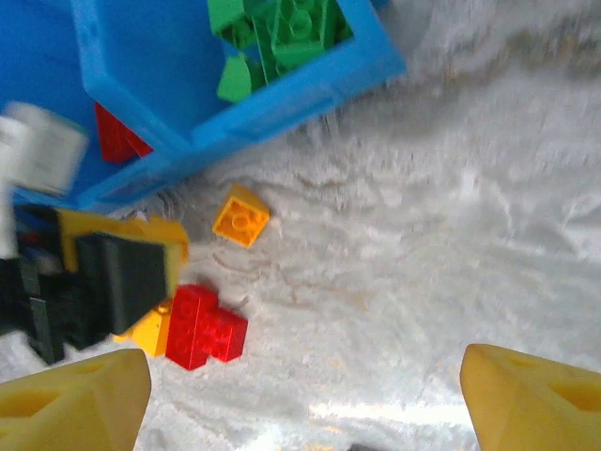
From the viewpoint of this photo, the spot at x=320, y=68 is 7.8 inches away.
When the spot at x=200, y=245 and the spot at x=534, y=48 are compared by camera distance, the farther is the spot at x=200, y=245.
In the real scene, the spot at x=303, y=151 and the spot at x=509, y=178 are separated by 5.3 inches, point to point.
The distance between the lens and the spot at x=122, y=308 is 8.1 inches.
